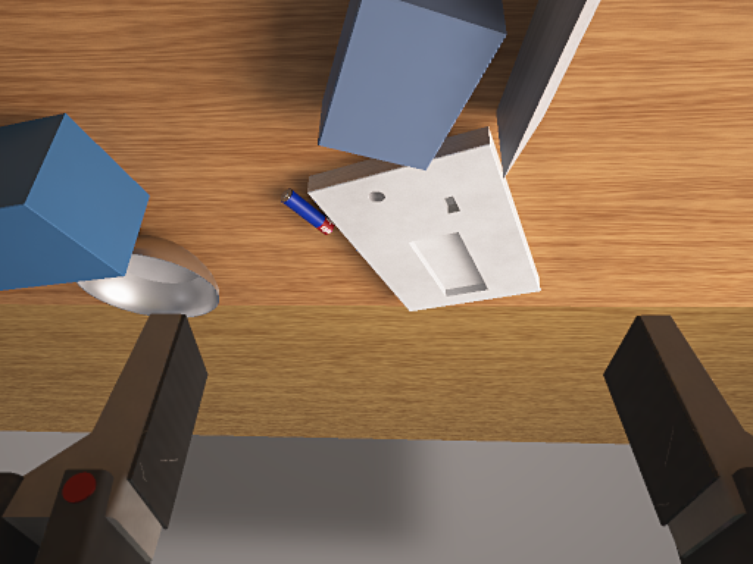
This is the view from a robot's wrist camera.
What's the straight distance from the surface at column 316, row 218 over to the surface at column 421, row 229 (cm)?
7.1
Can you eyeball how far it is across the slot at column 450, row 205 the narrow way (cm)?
0.8
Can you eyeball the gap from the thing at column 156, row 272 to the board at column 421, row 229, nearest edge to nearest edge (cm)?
11.0
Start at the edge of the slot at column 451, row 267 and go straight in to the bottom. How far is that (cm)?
0.7
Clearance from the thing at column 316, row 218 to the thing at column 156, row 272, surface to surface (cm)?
8.9
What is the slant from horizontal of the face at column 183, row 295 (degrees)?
48
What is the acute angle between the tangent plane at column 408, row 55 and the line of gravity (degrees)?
90
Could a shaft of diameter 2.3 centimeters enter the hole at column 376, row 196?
No
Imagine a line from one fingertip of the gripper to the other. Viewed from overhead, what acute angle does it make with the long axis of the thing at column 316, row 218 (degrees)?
55
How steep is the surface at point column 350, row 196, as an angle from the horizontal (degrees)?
0
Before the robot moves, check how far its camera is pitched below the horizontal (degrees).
29
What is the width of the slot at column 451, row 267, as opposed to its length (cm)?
3.6
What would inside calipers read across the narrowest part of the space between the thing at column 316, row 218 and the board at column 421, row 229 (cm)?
0.7
